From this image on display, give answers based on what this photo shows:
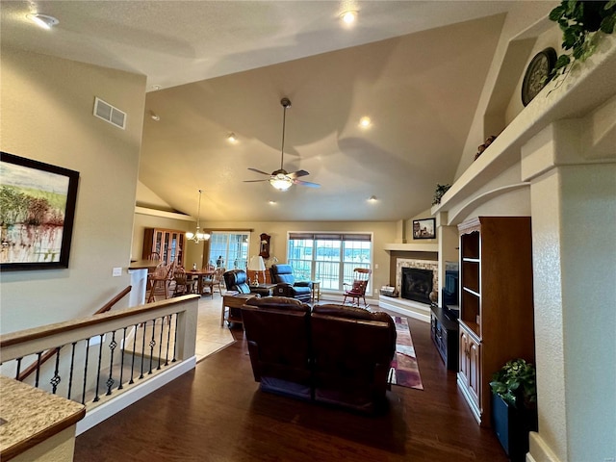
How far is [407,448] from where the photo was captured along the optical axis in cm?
208

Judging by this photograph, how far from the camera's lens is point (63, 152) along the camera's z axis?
9.21 ft

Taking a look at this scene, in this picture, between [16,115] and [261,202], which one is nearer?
[16,115]

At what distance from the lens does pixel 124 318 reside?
8.04 feet

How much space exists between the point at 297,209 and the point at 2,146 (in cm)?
615

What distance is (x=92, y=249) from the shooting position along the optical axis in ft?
10.2

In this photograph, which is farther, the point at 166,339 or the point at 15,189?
the point at 166,339

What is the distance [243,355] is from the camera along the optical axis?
12.4ft

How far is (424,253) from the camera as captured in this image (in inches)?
275

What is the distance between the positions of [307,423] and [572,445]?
1.83m

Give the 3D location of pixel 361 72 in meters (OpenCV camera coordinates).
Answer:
(0.73, -2.16, 3.56)

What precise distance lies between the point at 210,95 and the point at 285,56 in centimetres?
206

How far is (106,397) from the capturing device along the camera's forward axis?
2.34 meters

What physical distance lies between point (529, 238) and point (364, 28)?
2.43 metres

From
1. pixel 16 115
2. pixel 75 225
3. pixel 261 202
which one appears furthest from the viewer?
pixel 261 202

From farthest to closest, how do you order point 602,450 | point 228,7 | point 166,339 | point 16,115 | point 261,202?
1. point 261,202
2. point 166,339
3. point 16,115
4. point 228,7
5. point 602,450

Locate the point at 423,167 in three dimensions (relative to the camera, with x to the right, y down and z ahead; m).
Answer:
(2.37, -1.30, 5.38)

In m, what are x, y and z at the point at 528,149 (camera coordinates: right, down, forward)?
(1.68, -0.62, 1.99)

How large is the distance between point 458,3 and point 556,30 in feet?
3.42

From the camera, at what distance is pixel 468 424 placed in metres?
2.40

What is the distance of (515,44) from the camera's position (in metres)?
2.75

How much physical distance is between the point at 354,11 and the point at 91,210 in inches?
137
